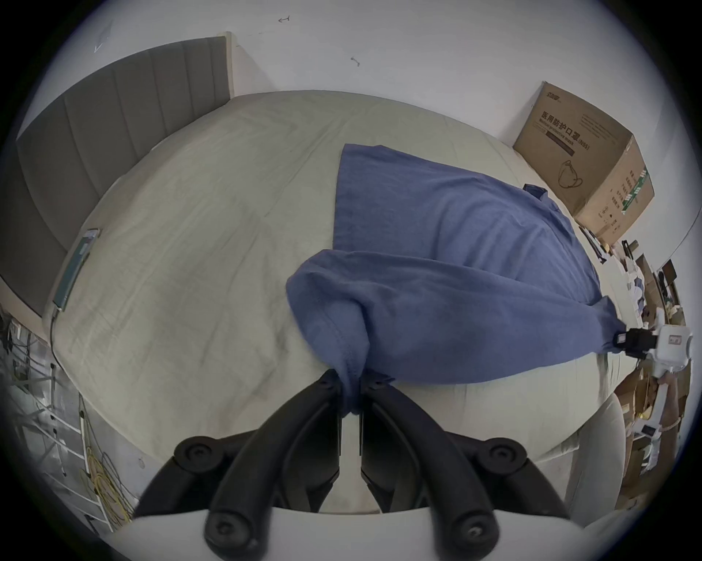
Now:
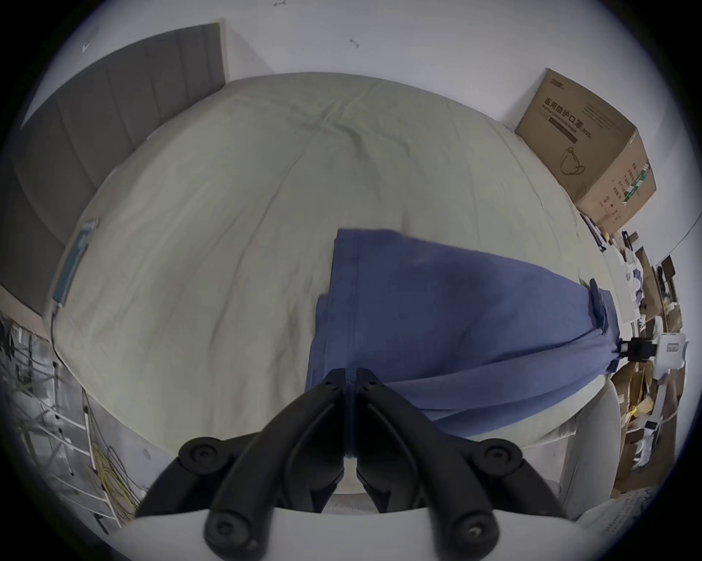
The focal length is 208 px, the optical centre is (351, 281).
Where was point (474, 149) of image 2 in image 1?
[471, 166]
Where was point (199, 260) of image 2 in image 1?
[193, 277]
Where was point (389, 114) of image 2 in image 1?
[386, 132]
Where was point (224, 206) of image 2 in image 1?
[219, 224]
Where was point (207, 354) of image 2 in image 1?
[197, 370]
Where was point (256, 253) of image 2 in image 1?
[247, 273]
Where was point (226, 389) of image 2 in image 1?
[214, 406]
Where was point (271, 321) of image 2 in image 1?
[259, 341]
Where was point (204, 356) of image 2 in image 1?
[194, 372]
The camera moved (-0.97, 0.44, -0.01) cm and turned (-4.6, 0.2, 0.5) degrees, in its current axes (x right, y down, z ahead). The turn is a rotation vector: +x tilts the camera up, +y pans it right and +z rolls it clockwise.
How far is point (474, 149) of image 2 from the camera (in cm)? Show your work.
Same point in image 1: (471, 166)
Lens distortion: too large to triangulate
Depth by eye ≈ 35.6 cm
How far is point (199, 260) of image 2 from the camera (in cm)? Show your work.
Same point in image 1: (193, 277)
Lens distortion: too large to triangulate
Depth by eye ≈ 16.1 cm
